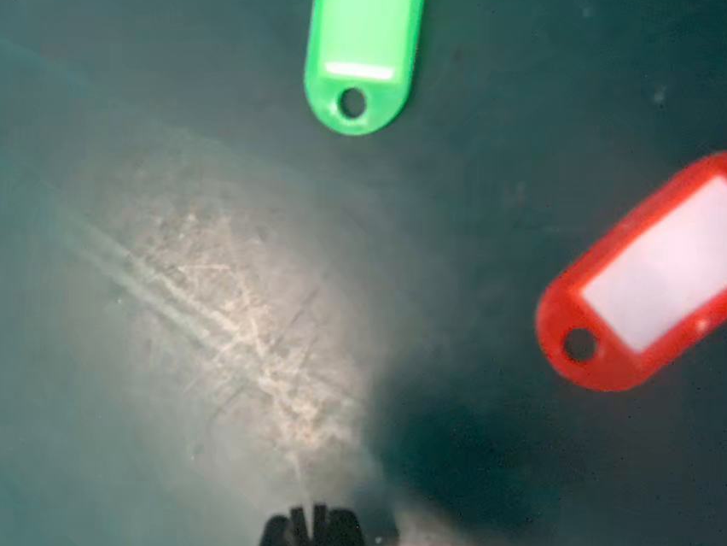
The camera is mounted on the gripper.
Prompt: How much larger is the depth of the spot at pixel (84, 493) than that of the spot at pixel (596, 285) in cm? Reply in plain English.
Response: The depth gap between the spot at pixel (596, 285) and the farther spot at pixel (84, 493) is 2.4 cm.

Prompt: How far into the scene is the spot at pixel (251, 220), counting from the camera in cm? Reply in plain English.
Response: The distance from the camera to the spot at pixel (251, 220) is 12.7 cm.

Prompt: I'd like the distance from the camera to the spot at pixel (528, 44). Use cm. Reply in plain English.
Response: The distance between the lens and the spot at pixel (528, 44) is 11.6 cm.

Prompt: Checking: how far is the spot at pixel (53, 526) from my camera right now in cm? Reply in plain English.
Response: The distance from the camera to the spot at pixel (53, 526) is 14.2 cm.

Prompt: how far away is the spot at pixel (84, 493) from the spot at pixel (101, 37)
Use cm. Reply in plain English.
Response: The spot at pixel (101, 37) and the spot at pixel (84, 493) are 10.6 cm apart.

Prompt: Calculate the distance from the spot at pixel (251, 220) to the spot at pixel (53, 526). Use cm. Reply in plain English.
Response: The spot at pixel (53, 526) lies at a distance from the spot at pixel (251, 220) of about 9.2 cm.

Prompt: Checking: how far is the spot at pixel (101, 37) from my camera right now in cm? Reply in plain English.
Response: From the viewpoint of this photo, the spot at pixel (101, 37) is 12.9 cm away.

